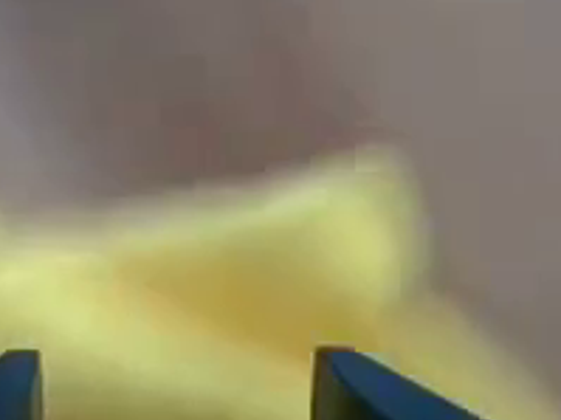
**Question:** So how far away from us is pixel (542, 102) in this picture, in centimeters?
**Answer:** The depth is 18.3 centimeters.

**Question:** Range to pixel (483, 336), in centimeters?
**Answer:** It's roughly 16.8 centimeters from the lens.

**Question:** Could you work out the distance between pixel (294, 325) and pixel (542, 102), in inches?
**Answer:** It comes to 2.6 inches.

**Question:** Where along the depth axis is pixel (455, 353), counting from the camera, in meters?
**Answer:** Roughly 0.166 meters from the viewpoint.

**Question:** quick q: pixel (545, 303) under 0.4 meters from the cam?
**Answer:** yep

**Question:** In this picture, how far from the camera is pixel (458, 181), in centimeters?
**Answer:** It's about 17.6 centimeters away.

